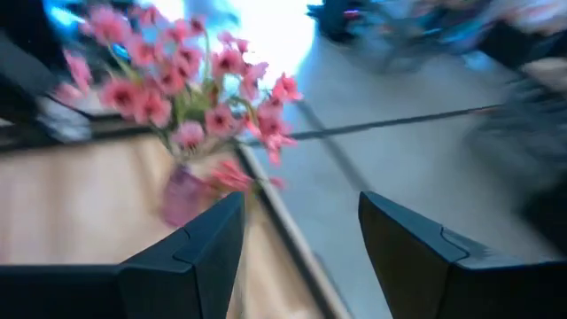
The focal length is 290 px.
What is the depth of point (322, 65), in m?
2.916
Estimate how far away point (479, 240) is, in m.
1.863
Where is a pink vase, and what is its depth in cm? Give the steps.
Position in the image: (183, 191)
Edge pixels: (164, 193), (202, 200)
Size in the image = √((202 - 164)² + (200 - 193)²) = 39 px
Real size ≈ 6.3 cm
Depth = focal length × real size / size in the image = 290 × 6.3 / 39 = 46.8 cm
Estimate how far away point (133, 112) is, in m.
0.258
